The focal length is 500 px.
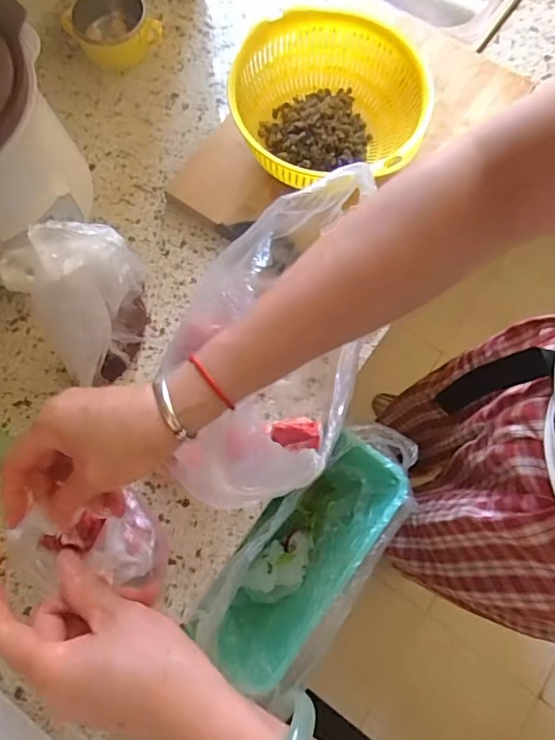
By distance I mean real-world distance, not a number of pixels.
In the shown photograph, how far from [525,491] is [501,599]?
162 mm

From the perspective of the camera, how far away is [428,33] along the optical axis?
66.9 cm

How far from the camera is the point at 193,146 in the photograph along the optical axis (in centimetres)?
63.4

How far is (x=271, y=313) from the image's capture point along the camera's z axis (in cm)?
28.0

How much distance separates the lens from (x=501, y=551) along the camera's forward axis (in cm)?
49.4

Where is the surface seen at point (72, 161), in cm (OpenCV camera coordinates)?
(-23.8, -24.1, 55.7)

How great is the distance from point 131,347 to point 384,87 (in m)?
0.42

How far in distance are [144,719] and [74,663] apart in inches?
1.79

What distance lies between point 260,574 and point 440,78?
66.6 cm

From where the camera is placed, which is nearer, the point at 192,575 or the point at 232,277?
the point at 232,277

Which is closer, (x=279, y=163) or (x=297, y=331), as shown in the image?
(x=297, y=331)

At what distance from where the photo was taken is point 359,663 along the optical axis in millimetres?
1259

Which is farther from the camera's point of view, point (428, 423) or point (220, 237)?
point (428, 423)

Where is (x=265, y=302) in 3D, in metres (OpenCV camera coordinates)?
(-0.007, -0.038, 0.281)

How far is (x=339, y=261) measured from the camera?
277 millimetres

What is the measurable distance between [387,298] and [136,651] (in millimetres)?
238

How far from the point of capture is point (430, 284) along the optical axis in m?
0.30

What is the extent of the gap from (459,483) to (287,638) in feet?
0.99

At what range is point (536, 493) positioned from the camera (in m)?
0.43

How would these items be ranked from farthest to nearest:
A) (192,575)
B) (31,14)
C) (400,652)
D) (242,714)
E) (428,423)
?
(400,652)
(428,423)
(31,14)
(192,575)
(242,714)

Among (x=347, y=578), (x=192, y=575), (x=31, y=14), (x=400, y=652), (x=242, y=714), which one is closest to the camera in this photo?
(x=242, y=714)

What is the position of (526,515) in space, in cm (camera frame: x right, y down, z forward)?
(20.7, 12.1, 42.8)

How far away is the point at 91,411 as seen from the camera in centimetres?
28.4
